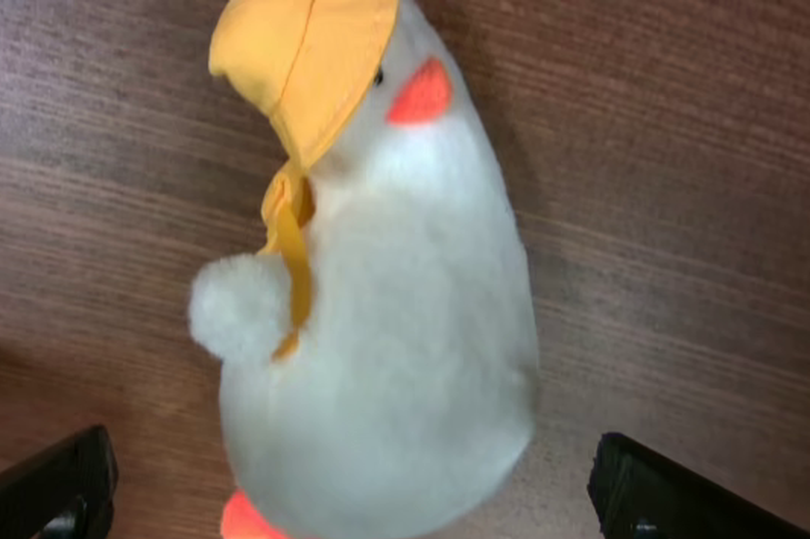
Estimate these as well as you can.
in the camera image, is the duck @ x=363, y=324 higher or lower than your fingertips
The duck @ x=363, y=324 is higher in the camera image.
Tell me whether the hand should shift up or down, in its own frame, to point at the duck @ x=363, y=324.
Go up.
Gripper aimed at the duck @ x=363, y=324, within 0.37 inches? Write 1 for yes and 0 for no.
0
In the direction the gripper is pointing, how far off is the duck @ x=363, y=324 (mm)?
It's 11 millimeters.
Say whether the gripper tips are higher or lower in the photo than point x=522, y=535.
In the photo, the gripper tips appear higher than point x=522, y=535.
